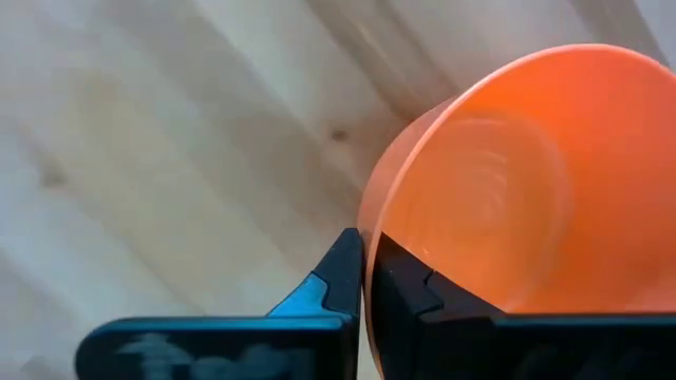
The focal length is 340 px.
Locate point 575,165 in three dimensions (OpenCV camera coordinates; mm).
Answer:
(97, -9, 138)

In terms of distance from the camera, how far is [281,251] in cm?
15.5

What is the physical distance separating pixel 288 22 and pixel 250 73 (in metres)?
0.024

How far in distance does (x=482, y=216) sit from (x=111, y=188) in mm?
158

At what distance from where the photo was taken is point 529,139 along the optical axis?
0.448ft

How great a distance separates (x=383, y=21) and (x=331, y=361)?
0.130 m

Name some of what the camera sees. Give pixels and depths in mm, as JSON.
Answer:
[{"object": "orange bowl", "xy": [528, 181], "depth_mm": 143}]

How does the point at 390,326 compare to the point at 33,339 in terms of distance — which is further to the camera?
the point at 33,339

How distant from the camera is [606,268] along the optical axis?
137 mm

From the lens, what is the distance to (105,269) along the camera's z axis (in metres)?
0.153

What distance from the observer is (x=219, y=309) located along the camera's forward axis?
16.0cm

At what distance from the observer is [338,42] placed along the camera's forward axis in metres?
0.134

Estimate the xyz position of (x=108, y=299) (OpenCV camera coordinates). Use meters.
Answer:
(-0.105, 0.051, 0.157)

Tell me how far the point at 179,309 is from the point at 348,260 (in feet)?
0.384

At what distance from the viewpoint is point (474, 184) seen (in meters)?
0.141

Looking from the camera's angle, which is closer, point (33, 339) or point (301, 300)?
point (301, 300)

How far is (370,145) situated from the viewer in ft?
0.475

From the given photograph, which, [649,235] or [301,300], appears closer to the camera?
[301,300]
